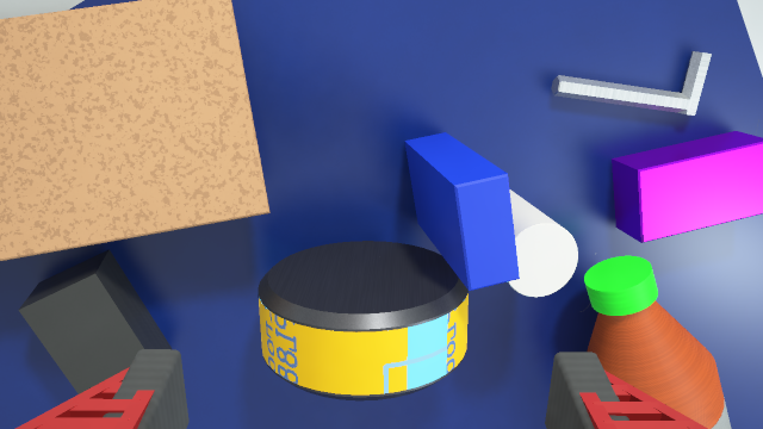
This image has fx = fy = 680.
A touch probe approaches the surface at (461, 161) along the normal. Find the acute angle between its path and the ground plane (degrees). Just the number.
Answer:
0
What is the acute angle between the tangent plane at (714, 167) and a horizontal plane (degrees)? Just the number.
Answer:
0
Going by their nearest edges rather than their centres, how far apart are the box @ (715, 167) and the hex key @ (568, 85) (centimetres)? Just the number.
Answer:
1.3
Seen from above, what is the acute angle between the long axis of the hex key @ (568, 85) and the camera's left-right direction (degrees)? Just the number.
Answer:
9
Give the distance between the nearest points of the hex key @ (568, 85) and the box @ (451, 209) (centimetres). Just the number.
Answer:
5.2
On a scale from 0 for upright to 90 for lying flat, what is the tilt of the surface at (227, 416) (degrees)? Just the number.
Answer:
90
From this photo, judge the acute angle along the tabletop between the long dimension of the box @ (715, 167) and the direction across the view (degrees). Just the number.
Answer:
10
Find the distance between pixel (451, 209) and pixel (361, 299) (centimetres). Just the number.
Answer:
4.7
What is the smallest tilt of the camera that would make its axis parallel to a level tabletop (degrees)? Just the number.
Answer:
70
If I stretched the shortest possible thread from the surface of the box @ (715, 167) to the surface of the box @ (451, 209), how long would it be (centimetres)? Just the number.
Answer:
7.9
